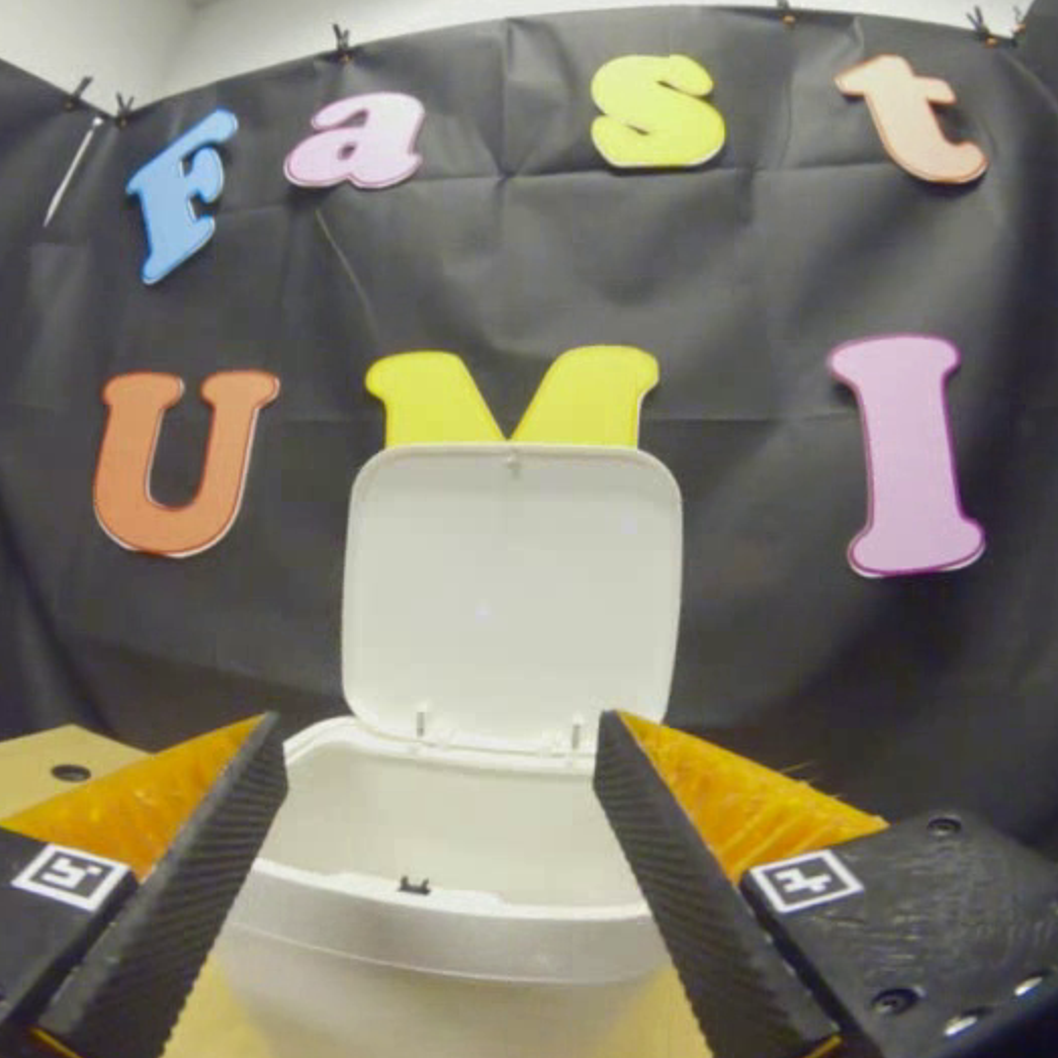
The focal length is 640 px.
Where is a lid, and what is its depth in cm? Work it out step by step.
Pixel: (510, 539)
Opposite edges: (344, 591), (678, 603)
Size in pixels = √((678 − 344)² + (603 − 591)²) = 334 px
True size ≈ 18.8 cm
Depth = focal length × true size ÷ size in pixels = 640 × 18.8 ÷ 334 = 36.0 cm
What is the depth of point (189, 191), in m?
1.001
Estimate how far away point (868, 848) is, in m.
0.062
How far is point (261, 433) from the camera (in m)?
0.846
